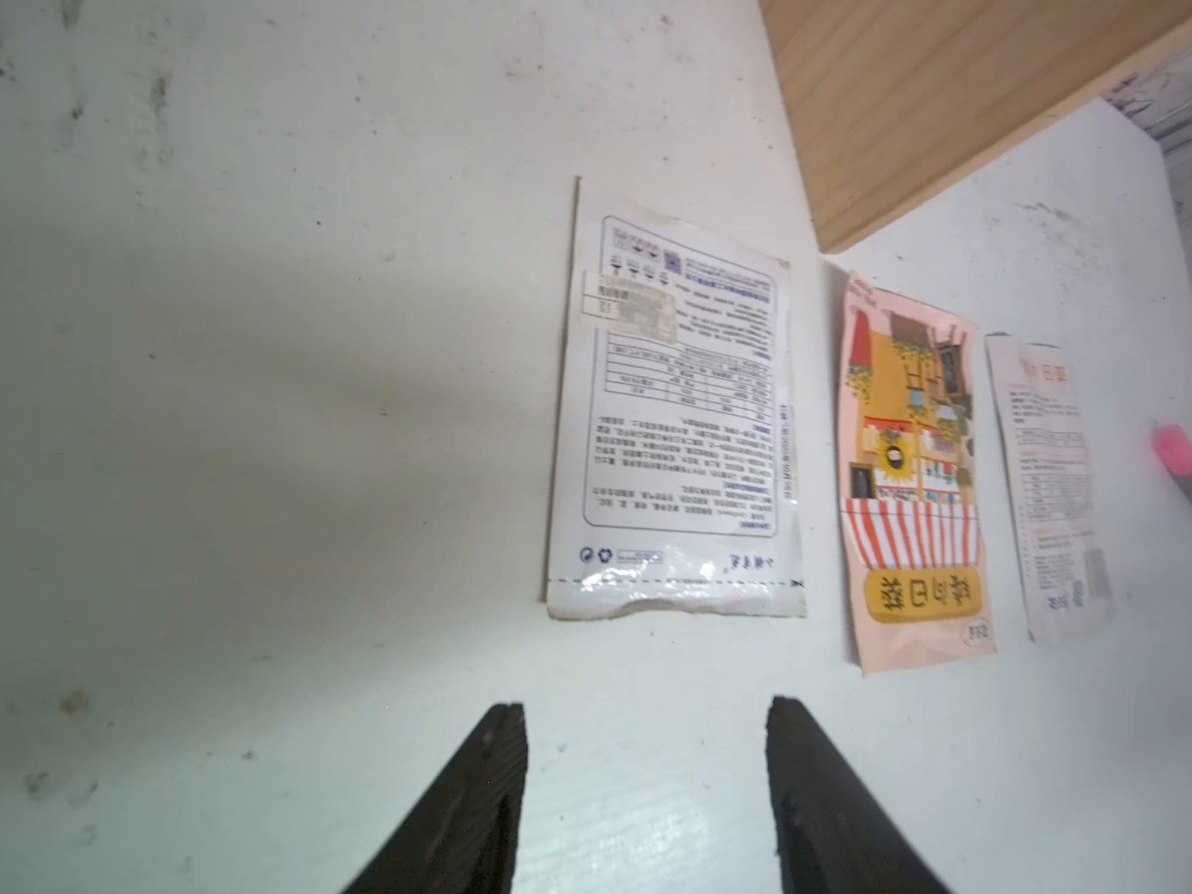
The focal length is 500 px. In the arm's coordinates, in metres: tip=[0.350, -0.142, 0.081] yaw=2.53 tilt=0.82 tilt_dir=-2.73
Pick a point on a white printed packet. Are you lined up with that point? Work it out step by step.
White printed packet: at (676, 489)
Where the gripper would land if lowered straight down: (540, 658)
Offset right in the picture ~ 0.048 m
Offset up in the picture ~ 0.051 m
Picture right, in the arm's axes = (cos(yaw), sin(yaw)) = (cos(2.53), sin(2.53)) = (-0.819, 0.574)
Picture up, in the arm's axes = (-sin(yaw), cos(yaw)) = (-0.574, -0.819)
Move = offset right * picture right + offset up * picture up = 0.048 * (-0.819, 0.574) + 0.051 * (-0.574, -0.819) = (-0.069, -0.014) m
New position = tip + move = (0.350, -0.142) + (-0.069, -0.014) = (0.281, -0.156) m
Distance to move = sqrt((-0.069)**2 + (-0.014)**2) = 0.070 m
Lined up (within 0.02 m)? 0.070 >= 0.02, so no
